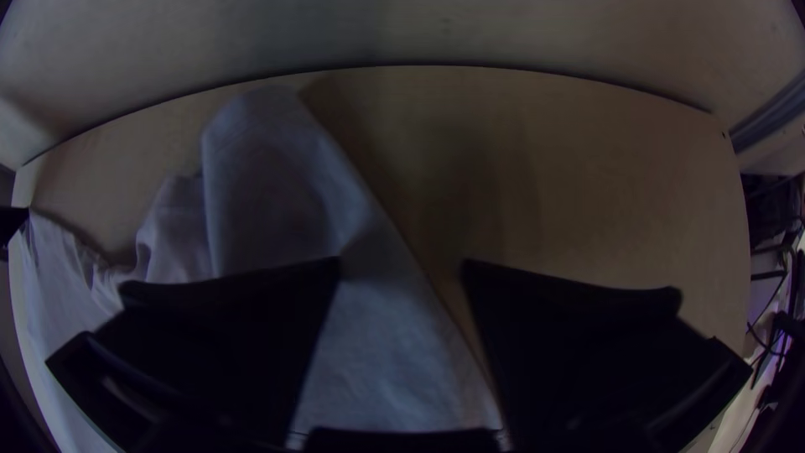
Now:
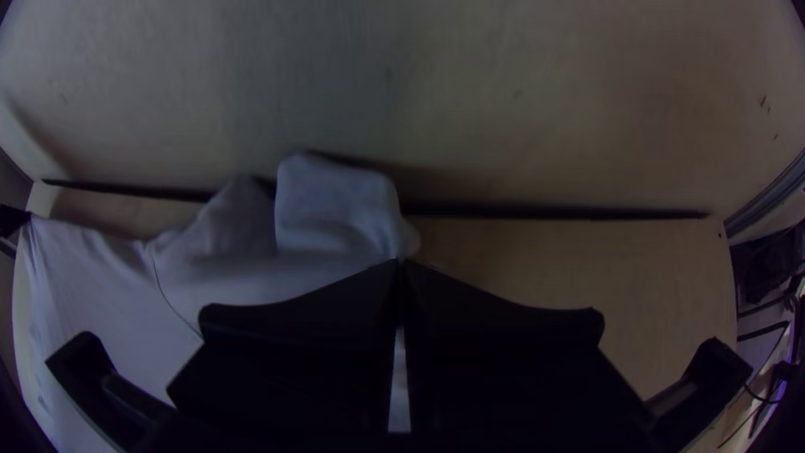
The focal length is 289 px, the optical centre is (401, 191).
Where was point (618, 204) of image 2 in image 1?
[608, 65]
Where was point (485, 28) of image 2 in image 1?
out of view
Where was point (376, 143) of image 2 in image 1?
out of view
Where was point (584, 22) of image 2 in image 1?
out of view
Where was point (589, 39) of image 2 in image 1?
out of view
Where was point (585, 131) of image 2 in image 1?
out of view
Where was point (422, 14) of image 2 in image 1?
out of view
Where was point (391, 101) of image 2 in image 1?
out of view
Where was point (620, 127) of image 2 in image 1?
out of view
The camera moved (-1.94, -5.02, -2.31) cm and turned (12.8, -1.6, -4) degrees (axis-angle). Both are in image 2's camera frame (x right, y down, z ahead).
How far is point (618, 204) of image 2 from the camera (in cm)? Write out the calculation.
Match in image 1: (608, 65)
Lens distortion: too large to triangulate
Estimated depth ≈ 17.2 cm
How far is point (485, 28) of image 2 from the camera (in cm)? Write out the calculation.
Match in image 1: out of view, so can't triangulate
Estimated depth ≈ 8.3 cm
